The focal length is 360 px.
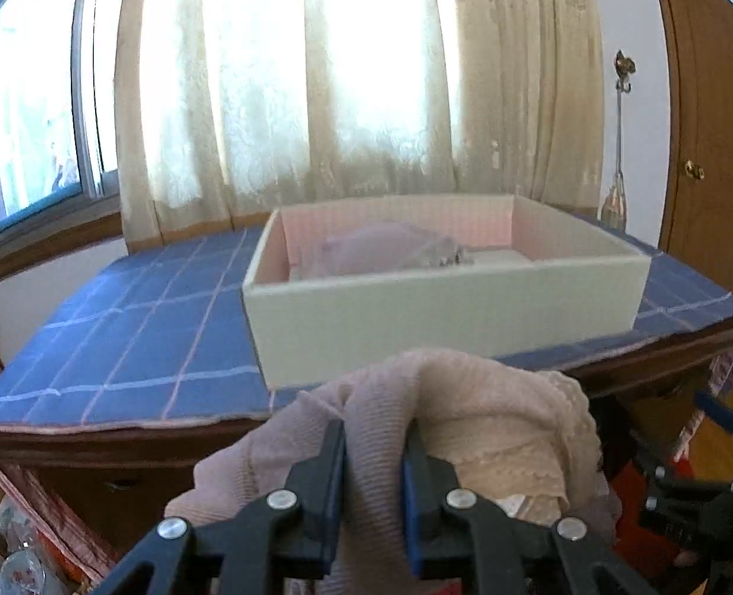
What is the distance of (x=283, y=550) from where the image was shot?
6.1cm

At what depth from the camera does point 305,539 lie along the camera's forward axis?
6.5 centimetres

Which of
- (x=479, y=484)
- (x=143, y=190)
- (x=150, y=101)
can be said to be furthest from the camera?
(x=143, y=190)

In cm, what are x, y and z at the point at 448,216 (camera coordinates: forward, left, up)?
(51.9, -12.0, 12.1)

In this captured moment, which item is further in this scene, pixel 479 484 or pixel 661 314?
pixel 661 314

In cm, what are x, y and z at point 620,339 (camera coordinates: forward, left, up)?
(30.0, -25.7, -3.5)

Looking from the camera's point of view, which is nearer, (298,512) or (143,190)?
(298,512)

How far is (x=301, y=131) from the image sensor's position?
0.673 m

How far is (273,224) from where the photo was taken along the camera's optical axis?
410 millimetres

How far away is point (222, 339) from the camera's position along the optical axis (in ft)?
1.128

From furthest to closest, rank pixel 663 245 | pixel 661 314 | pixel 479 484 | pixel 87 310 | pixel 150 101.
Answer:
pixel 663 245 > pixel 150 101 > pixel 87 310 > pixel 661 314 > pixel 479 484

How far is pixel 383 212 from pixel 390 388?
0.418 m

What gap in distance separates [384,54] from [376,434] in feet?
2.439

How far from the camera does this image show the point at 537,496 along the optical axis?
0.331ft

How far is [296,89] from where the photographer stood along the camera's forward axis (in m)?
0.627

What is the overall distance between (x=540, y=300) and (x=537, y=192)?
65.7 centimetres

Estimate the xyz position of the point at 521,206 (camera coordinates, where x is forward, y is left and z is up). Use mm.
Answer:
(502, -233, 144)

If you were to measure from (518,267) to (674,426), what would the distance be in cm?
53.7

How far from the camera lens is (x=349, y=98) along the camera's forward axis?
653mm

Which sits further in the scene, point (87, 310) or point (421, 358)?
point (87, 310)

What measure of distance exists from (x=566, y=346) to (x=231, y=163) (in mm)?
686

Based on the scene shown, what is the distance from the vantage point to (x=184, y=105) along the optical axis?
59.7 cm

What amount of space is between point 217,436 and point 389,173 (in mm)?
645
